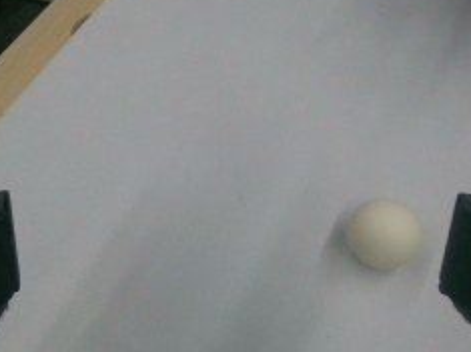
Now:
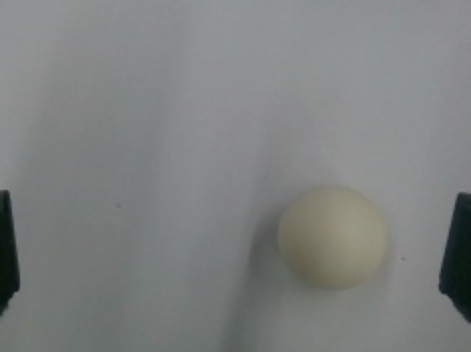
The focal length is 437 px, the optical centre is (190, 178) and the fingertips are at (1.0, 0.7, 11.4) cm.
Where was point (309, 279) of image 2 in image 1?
[362, 257]
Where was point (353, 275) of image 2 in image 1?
[393, 259]
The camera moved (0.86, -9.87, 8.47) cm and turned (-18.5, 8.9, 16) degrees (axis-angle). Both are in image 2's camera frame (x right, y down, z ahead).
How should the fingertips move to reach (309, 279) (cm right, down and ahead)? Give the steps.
Same point in image 1: (362, 257)
Lens distortion: small
Without the rotation = (362, 257) rotated by (18.5, -8.9, -16) degrees = (284, 76)
Shift in y = 76 - 279 = -203 px
Pixels from centre = 76 - 178 = -102 px
Depth = (focal length × move down - pixels from centre × move ahead) / shift = (437 × (-9.87) - (-102) × 8.47) / (-203) = (-4313.19 - (-863.94)) / (-203) = -3449.25 / (-203) = 17.0 cm
Right of the camera = (x - centre x) × depth / focal length = (309 - 190) × 17.0 / 437 = 4.6 cm
Down from the camera = (y - centre y) × depth / focal length = (279 - 178) × 17.0 / 437 = 3.9 cm
Offset = (right, down, depth) - fingertips = (4.6, 3.9, 17.0) - (1.0, 0.7, 11.4) = (3.6, 3.2, 5.6) cm
Between the fingers? no
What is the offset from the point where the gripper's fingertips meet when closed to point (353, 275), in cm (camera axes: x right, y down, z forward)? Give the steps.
Same point in image 1: (393, 259)
Lens distortion: small
Without the rotation = (393, 259) rotated by (18.5, -8.9, -16) degrees = (312, 70)
Shift in y = 70 - 275 = -205 px
Pixels from centre = 70 - 178 = -108 px
Depth = (focal length × move down - pixels from centre × move ahead) / shift = (437 × (-9.87) - (-108) × 8.47) / (-205) = (-4313.19 - (-914.76)) / (-205) = -3398.43 / (-205) = 16.6 cm
Right of the camera = (x - centre x) × depth / focal length = (353 - 190) × 16.6 / 437 = 6.2 cm
Down from the camera = (y - centre y) × depth / focal length = (275 - 178) × 16.6 / 437 = 3.7 cm
Offset = (right, down, depth) - fingertips = (6.2, 3.7, 16.6) - (1.0, 0.7, 11.4) = (5.2, 3.0, 5.2) cm
Between the fingers? no
